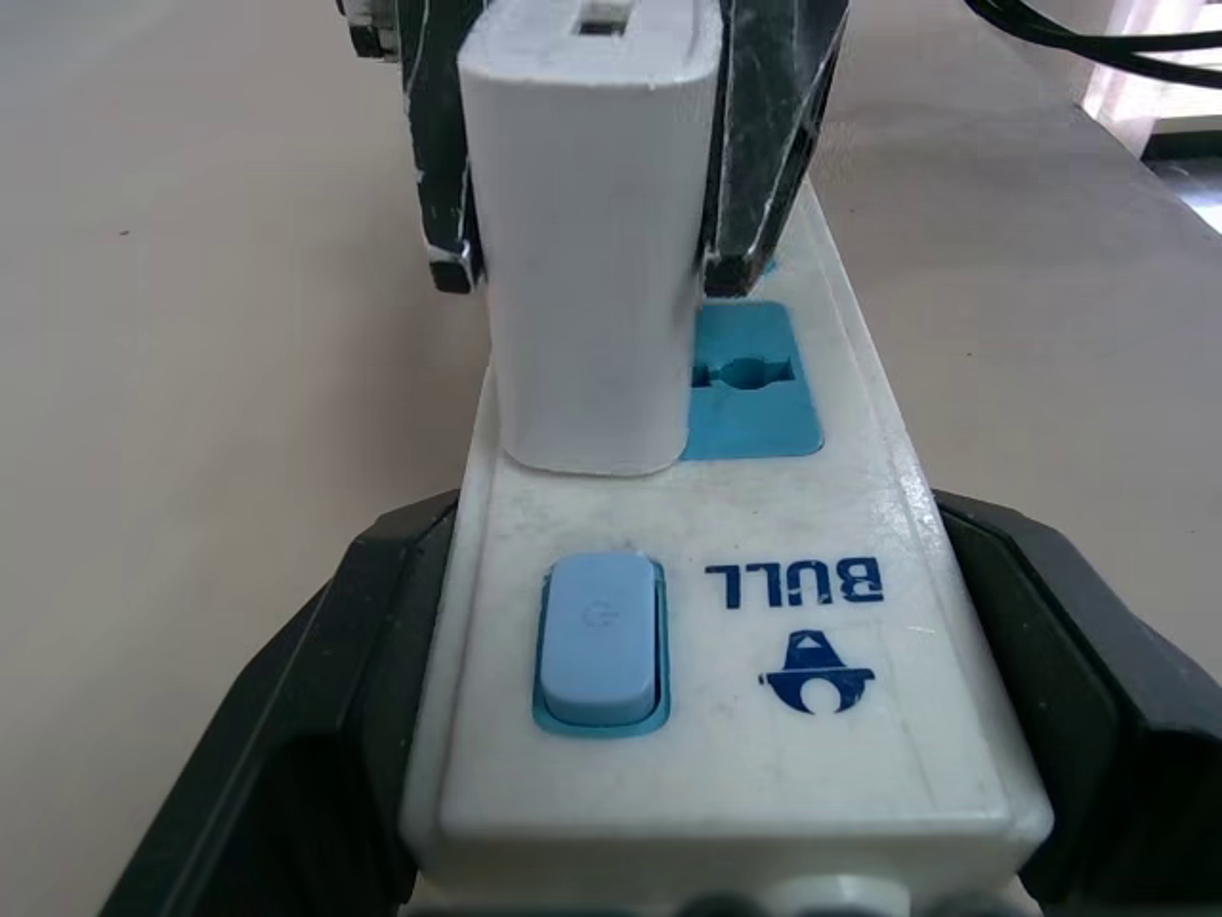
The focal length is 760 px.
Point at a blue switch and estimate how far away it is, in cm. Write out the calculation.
Pixel: (600, 616)
Edges: (541, 639), (657, 639)
Apparent size = 657 - 541 = 116 px
Real size ~ 1.1 cm
Distance = focal length * real size / apparent size = 760 * 1.1 / 116 = 7.2 cm
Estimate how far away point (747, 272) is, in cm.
7.3
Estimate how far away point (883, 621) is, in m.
0.076
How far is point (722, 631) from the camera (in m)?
0.077
